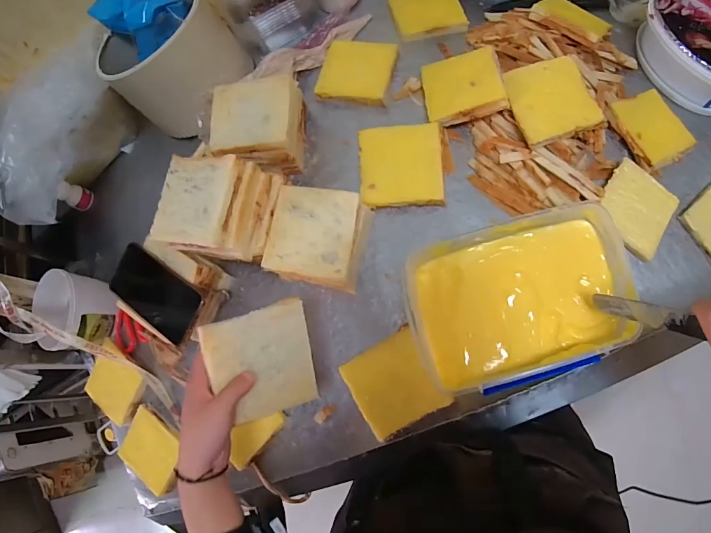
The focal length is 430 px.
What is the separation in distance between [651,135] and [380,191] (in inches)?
15.42

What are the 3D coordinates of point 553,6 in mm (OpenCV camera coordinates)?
(284, -422, 532)

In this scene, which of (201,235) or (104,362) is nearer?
(201,235)

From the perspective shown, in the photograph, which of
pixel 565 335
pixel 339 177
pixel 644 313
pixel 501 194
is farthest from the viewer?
pixel 339 177

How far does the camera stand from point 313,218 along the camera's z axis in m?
0.52

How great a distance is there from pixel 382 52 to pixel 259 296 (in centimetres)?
40.4

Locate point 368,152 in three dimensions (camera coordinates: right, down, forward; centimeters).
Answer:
(1.5, -15.4, 56.4)

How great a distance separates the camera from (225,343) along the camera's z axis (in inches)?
15.62

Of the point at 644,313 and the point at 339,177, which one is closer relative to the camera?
the point at 644,313

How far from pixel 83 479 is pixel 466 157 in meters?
1.70

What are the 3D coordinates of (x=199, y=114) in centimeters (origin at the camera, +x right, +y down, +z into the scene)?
(-23.3, -23.0, 58.4)

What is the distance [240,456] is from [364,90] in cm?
53.7

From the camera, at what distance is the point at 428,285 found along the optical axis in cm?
50.8

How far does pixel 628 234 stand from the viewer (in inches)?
18.56

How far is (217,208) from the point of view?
1.571ft

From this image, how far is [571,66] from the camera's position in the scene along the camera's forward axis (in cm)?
48.4

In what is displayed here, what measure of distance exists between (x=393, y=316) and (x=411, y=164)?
199 millimetres

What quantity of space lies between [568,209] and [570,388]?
22.3cm

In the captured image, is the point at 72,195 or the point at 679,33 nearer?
the point at 679,33

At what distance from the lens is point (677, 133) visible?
0.48 meters

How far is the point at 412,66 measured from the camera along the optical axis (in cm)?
61.8

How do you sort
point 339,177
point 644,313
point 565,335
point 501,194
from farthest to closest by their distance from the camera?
1. point 339,177
2. point 501,194
3. point 565,335
4. point 644,313

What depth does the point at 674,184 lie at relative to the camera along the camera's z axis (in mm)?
490
